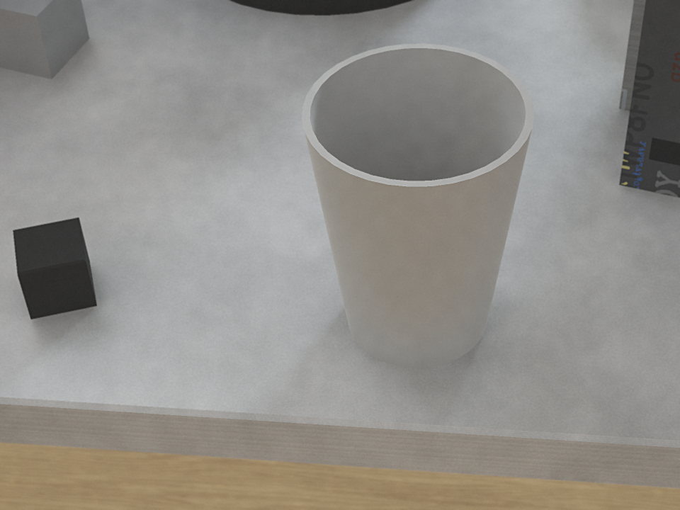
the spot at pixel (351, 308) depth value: 52.2 centimetres
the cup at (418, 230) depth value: 46.2 centimetres
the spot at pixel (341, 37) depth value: 70.1 centimetres
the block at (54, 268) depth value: 54.0 centimetres
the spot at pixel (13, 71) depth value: 69.0 centimetres
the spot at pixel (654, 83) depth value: 55.9 centimetres
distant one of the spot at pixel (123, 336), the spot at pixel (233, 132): The spot at pixel (233, 132)
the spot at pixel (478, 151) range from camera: 51.9 centimetres
